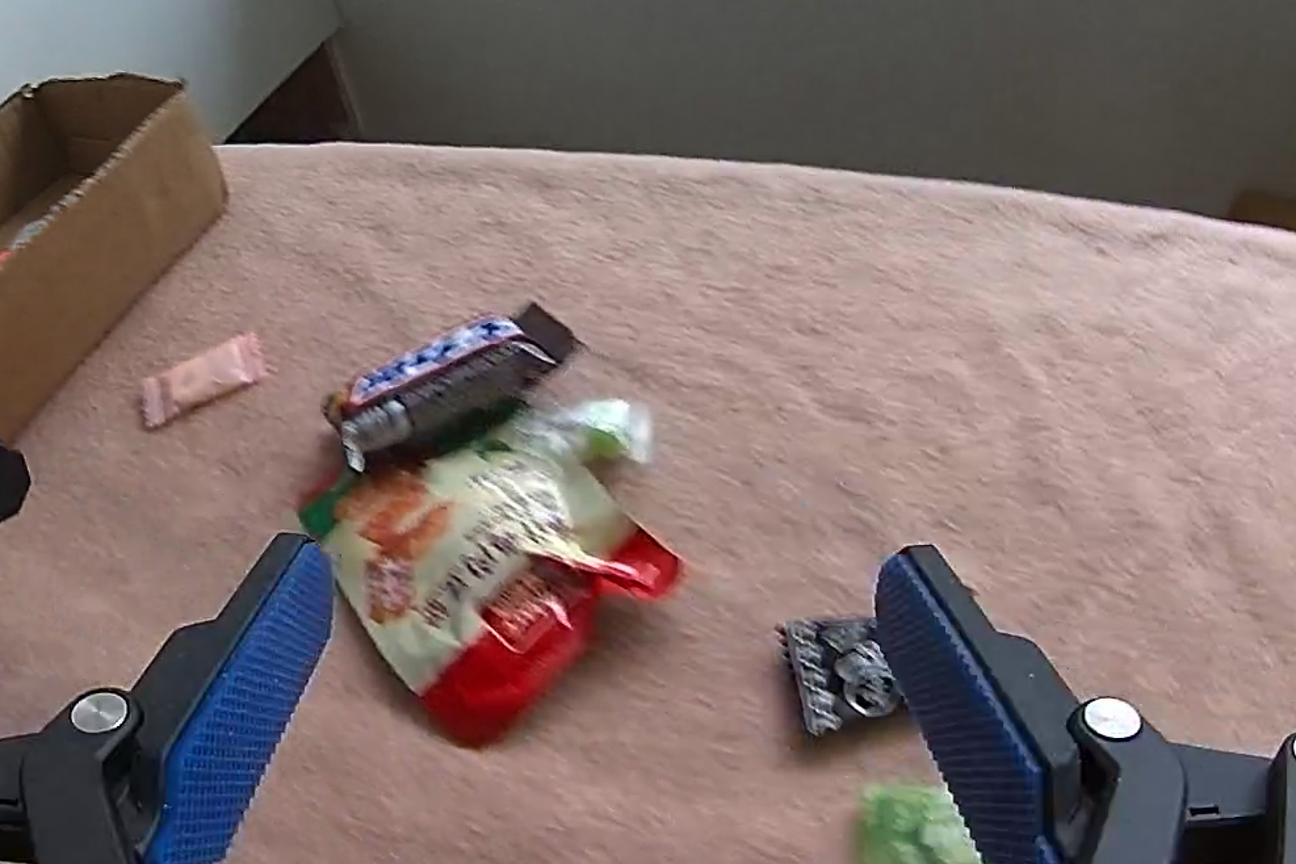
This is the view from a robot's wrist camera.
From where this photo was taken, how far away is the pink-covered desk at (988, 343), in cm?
23.3 centimetres
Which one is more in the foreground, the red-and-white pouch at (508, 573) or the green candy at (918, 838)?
the green candy
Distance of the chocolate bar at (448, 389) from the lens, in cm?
22.0 centimetres
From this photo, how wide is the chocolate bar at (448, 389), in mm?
30 millimetres
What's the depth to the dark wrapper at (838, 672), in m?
0.166 metres
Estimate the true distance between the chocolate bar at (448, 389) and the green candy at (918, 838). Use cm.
16.5 centimetres
